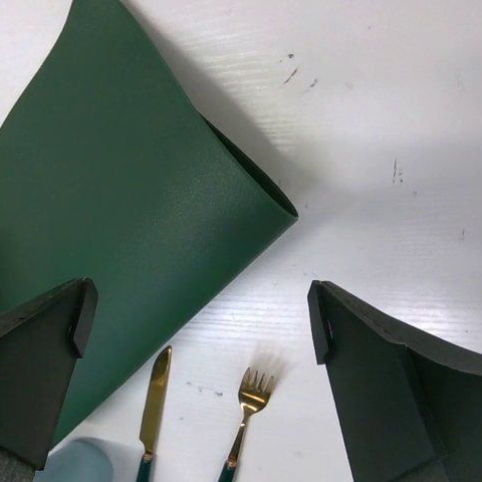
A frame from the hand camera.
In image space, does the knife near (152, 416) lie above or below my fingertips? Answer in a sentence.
In the photo, the knife near (152, 416) is below the fingertips.
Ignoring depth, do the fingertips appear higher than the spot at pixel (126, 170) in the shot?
No.
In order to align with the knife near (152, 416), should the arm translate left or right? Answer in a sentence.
In the photo, the knife near (152, 416) is found to the left of the gripper.
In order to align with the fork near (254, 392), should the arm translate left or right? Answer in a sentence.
In the photo, the fork near (254, 392) is found to the right of the gripper.
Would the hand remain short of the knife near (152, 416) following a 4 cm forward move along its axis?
no
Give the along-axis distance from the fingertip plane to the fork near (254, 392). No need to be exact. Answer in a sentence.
Measured along the approach axis, the fingertips are short of the fork near (254, 392) by 1 in.
